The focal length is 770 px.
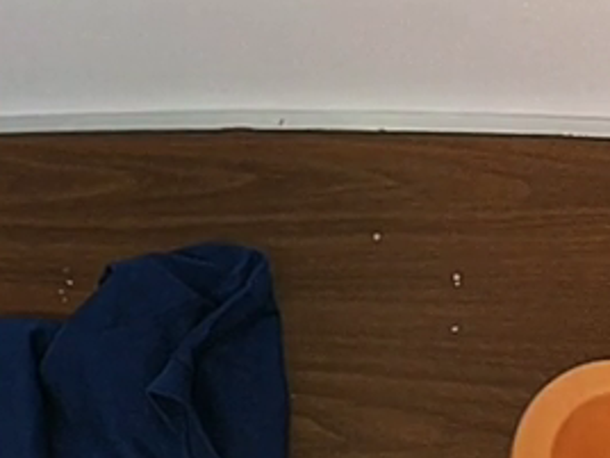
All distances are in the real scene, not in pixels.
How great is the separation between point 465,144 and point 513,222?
0.08 meters

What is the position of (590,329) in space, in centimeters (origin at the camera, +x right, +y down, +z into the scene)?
(17.3, 5.9, 44.3)

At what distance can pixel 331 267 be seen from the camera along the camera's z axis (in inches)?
18.96

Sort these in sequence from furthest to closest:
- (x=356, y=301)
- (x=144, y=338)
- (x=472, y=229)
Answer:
(x=472, y=229) > (x=356, y=301) > (x=144, y=338)

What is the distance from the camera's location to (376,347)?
0.44m

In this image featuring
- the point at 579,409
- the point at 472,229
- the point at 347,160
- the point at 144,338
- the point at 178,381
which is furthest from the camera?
the point at 347,160

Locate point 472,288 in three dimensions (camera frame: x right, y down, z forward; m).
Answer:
(0.103, 0.036, 0.466)

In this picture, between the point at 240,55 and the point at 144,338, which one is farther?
the point at 240,55

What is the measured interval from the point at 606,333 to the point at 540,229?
0.09 meters

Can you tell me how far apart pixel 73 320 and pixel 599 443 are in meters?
0.28

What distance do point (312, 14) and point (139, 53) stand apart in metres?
0.13

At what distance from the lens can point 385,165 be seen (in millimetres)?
535

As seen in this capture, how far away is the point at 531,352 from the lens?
435 mm

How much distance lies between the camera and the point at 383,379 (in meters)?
0.43

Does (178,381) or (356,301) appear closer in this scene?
(178,381)

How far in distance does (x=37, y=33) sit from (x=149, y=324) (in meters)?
0.27

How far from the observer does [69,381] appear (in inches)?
16.03

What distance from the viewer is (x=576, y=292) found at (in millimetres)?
460

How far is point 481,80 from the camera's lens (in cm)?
55.6

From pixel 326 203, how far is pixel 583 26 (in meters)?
0.22

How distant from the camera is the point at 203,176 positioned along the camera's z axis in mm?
538

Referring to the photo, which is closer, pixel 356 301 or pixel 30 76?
pixel 356 301

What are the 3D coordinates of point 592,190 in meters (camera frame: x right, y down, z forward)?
(0.201, -0.027, 0.514)
